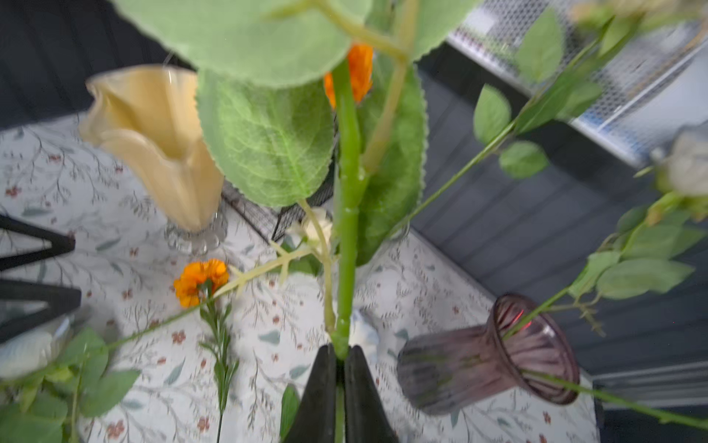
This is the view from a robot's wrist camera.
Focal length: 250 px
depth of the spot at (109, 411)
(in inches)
11.1 in.
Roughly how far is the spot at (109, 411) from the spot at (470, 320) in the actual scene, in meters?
0.576 m.
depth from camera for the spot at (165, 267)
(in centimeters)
37.9 cm.
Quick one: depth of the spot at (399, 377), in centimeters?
39.1 cm.
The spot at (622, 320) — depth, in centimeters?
43.2 cm.
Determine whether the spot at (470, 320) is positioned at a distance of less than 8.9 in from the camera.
No.
